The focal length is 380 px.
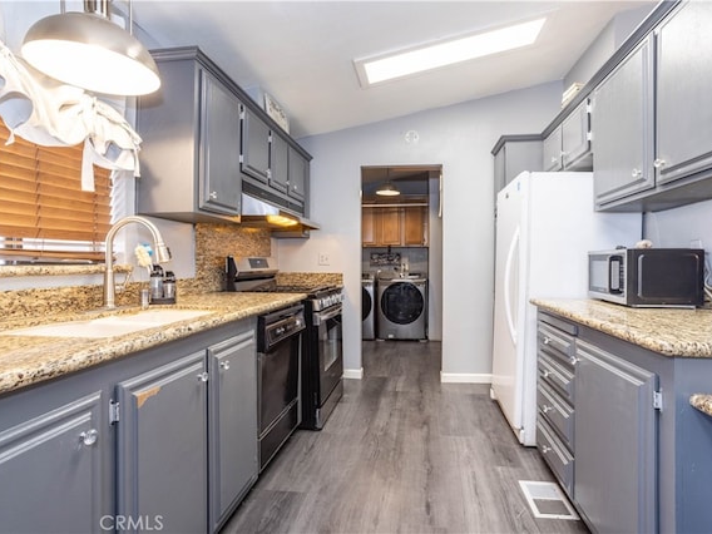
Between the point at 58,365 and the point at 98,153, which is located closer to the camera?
the point at 58,365

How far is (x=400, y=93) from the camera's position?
3.15 metres

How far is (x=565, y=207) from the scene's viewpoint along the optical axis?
87.0 inches

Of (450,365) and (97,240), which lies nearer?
(97,240)

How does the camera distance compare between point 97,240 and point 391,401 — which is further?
point 391,401

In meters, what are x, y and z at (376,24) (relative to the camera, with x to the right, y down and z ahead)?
(0.12, -1.39, 2.16)

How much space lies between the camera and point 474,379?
140 inches

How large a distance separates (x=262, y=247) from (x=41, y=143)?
2063 millimetres

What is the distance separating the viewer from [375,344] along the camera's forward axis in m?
5.29

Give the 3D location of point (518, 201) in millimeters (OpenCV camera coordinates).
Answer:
(1028, -415, 2349)

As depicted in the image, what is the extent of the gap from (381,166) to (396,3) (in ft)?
5.63

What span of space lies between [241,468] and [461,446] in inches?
52.3

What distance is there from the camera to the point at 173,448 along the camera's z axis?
1241 millimetres

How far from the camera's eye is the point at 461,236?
141 inches

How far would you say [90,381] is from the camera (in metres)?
0.96

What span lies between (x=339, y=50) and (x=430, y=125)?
4.95ft

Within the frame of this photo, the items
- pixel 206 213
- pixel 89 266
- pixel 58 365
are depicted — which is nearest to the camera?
pixel 58 365

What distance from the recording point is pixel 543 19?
239cm

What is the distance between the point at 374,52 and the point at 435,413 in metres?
2.57

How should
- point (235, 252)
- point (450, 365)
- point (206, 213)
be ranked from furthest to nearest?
point (450, 365)
point (235, 252)
point (206, 213)

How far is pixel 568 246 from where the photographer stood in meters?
2.22

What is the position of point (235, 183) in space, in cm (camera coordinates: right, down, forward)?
(-70, -48, 222)

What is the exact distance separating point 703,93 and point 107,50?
200 centimetres
